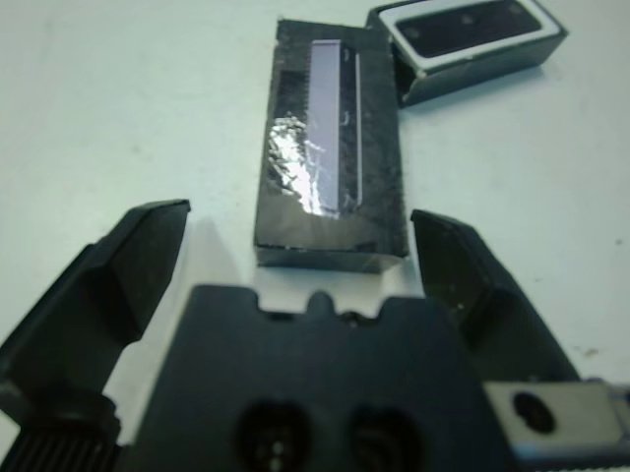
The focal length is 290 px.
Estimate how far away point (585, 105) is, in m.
0.189
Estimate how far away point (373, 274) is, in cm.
13.6
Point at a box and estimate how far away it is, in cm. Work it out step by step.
Position in the image: (331, 210)
Endpoints: (265, 142), (398, 150)
Size in pixels = sqrt((398 - 265)^2 + (150 - 142)^2) = 133 px
Physical size: about 5.8 cm
Depth = focal length * physical size / size in pixels = 290 * 5.8 / 133 = 12.6 cm
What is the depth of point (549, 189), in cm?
16.6
